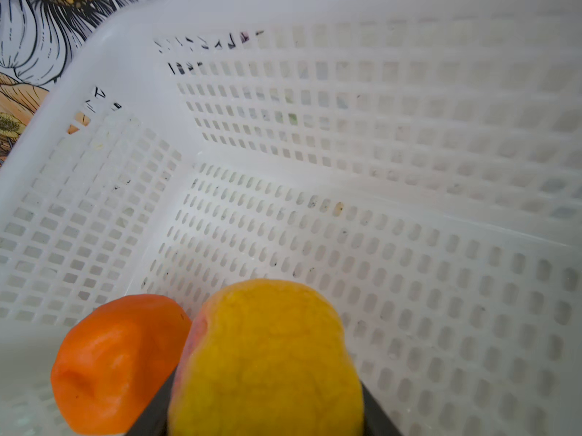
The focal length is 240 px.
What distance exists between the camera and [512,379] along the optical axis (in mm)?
123

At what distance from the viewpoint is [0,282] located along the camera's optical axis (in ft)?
0.45

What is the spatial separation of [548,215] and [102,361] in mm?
226

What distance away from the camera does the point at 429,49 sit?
0.10 metres

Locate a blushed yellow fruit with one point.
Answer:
(267, 359)

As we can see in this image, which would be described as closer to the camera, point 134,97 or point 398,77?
point 398,77

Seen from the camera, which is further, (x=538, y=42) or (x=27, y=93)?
(x=27, y=93)

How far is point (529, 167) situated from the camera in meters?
0.12

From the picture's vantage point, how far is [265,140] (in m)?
0.19

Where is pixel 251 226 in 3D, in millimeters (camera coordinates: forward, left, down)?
(190, 32, 7)

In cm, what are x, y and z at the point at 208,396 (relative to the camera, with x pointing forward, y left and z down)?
(5.6, 2.0, 4.1)

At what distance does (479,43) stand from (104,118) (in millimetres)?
217

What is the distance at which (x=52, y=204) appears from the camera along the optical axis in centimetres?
15.4

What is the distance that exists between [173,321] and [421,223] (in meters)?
0.16

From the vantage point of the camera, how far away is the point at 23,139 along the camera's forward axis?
0.476ft

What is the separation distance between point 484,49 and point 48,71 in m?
0.45

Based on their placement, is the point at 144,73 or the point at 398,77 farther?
the point at 144,73

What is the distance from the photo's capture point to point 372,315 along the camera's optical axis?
14.7 cm
